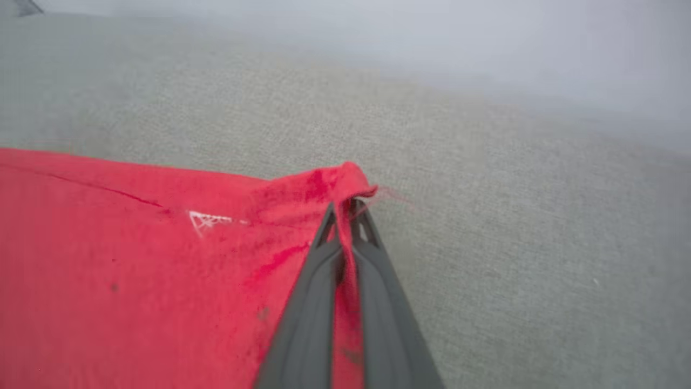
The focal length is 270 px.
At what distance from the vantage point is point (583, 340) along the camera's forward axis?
0.495 ft

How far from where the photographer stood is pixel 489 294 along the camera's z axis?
0.16 metres

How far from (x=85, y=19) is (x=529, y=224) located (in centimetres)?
60.2

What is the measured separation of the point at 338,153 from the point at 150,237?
0.471 ft

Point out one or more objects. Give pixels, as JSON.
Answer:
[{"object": "hem", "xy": [345, 180]}]

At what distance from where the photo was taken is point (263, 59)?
0.28m

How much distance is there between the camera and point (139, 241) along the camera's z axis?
0.17 meters

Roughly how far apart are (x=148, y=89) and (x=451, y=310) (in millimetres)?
336

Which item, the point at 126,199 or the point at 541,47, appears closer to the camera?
the point at 126,199

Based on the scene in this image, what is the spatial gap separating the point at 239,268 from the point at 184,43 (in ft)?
0.98

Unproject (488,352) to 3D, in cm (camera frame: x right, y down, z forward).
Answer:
(8.4, 9.4, 15.0)

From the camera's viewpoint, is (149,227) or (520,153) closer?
(149,227)

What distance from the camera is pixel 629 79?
29.2 centimetres

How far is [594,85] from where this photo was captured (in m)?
0.32

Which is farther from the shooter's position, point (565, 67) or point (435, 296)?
point (565, 67)

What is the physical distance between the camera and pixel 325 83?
10.33 inches

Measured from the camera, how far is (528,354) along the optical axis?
0.488 feet

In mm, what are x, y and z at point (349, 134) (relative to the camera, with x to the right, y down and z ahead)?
(4, -50, 227)
